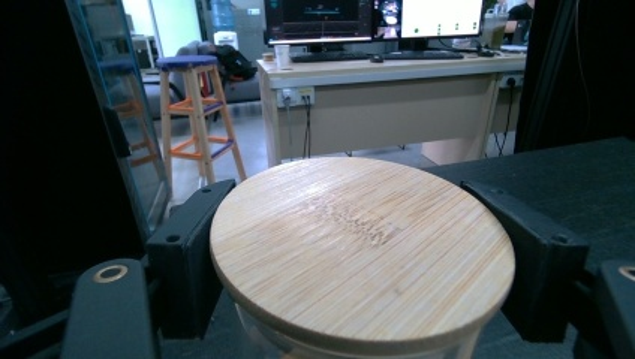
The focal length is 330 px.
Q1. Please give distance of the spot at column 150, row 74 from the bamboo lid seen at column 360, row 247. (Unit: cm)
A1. Roughly 367.4 cm

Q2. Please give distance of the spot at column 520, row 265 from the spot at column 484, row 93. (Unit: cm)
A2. Roughly 188.1 cm

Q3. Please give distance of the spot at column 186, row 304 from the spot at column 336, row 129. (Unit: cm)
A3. Roughly 152.4 cm

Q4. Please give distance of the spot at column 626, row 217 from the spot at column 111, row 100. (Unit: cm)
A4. Roughly 133.4 cm

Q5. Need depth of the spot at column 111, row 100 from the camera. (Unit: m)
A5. Roughly 1.129 m

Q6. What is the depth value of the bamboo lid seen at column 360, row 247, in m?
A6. Roughly 0.071 m

